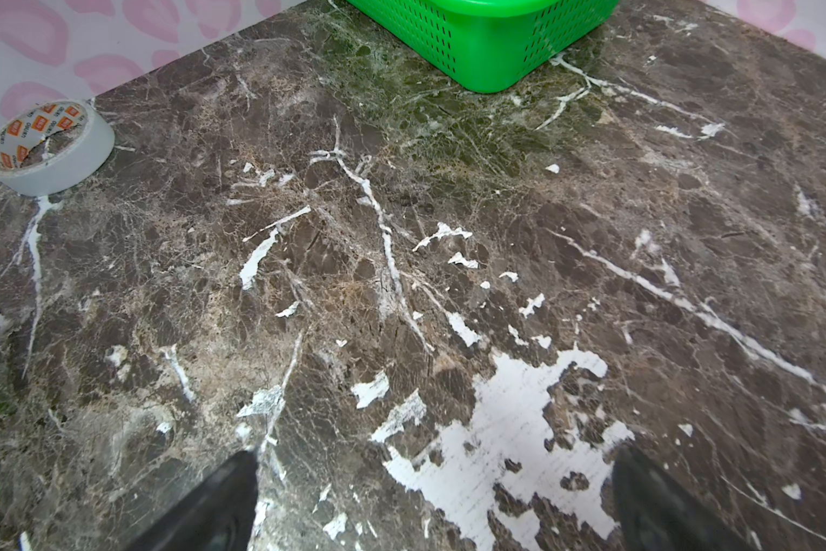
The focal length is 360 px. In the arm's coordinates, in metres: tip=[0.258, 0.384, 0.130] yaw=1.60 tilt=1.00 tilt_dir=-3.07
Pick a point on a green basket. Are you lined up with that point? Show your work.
Green basket: pixel (485, 37)
Going straight down, the gripper lands at: (445, 480)
Gap right in the image ≈ 0.040 m
Gap up in the image ≈ 0.275 m
Image right, in the arm's axes = (cos(yaw), sin(yaw)) = (cos(1.60), sin(1.60)) = (-0.029, 1.000)
Image up, in the arm's axes = (-sin(yaw), cos(yaw)) = (-1.000, -0.029)
Move = gap right · image right + gap up · image up = 0.040 · (-0.029, 1.000) + 0.275 · (-1.000, -0.029) = (-0.276, 0.032) m
Goal = tip + move = (0.258, 0.384) + (-0.276, 0.032) = (-0.018, 0.416) m
Length of the move = √((-0.276)² + 0.032²) = 0.278 m
Lined up (within 0.02 m)? 0.278 ≥ 0.02, so no
